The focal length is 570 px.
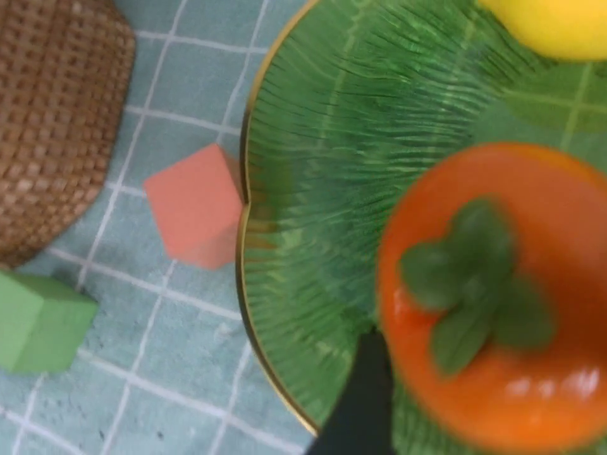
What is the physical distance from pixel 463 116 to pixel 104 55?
0.555 feet

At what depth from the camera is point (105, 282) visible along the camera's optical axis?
276 millimetres

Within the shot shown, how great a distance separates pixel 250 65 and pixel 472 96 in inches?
4.17

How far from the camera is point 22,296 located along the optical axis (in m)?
0.245

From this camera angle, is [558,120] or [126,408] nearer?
[558,120]

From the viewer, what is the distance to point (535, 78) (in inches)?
8.82

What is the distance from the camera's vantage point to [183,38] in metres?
0.293

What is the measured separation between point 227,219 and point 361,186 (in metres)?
0.057

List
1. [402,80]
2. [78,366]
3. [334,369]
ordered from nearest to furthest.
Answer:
[334,369] < [402,80] < [78,366]

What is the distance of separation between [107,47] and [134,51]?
0.022 m

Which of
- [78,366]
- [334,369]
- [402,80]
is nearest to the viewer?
[334,369]

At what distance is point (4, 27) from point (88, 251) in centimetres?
10.7

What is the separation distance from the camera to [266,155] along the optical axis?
225 mm

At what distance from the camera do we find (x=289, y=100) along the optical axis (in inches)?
9.02

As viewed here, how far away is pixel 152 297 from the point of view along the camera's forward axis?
265mm

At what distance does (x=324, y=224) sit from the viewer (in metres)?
0.236

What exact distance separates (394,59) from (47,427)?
0.227m

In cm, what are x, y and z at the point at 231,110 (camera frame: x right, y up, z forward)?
(-3.4, 5.5, 27.3)

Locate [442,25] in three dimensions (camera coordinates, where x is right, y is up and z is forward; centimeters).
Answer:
(5.7, 8.2, 23.4)

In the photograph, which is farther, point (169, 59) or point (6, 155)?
point (169, 59)

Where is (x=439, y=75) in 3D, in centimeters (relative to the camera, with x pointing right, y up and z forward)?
(5.6, 6.3, 23.7)

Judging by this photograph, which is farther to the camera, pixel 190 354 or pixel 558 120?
pixel 190 354

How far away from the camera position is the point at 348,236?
0.234 m
